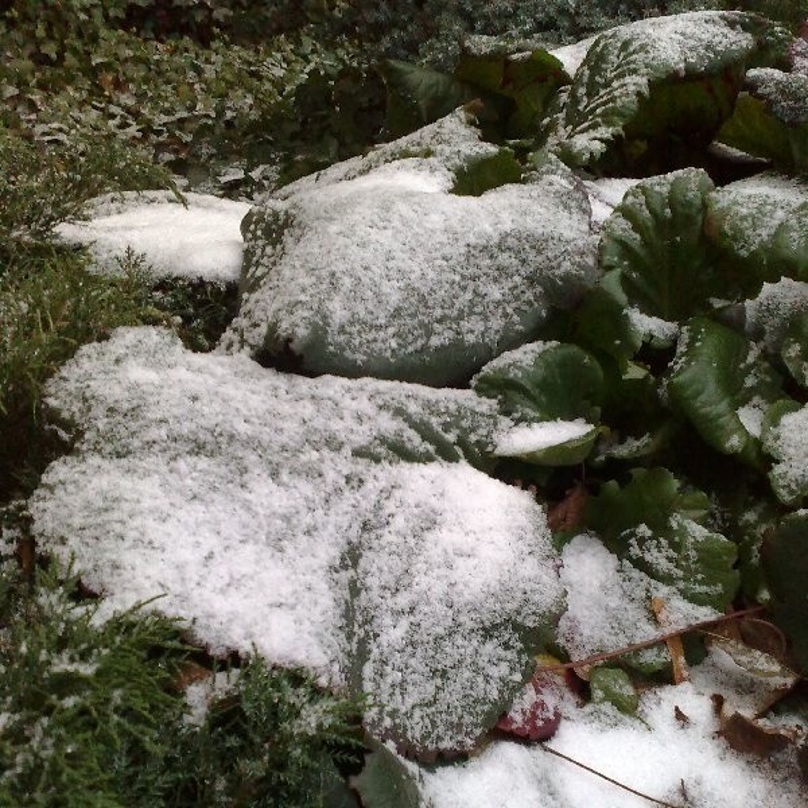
- distance from camera to the glossy leaf seen at (663, 245)?
A. 43.6 inches
B. 17.6 inches
C. 27.7 inches
- C.
- Could you tell me how far apart the glossy leaf seen at (663, 245) and the bare stick seen at (651, 641) really are?
A. 8.6 inches
B. 13.8 inches
C. 5.3 inches
D. 22.3 inches
- A.
- the camera and the bare stick seen at (651, 641) more than 40 inches apart?
A. No
B. Yes
- A.
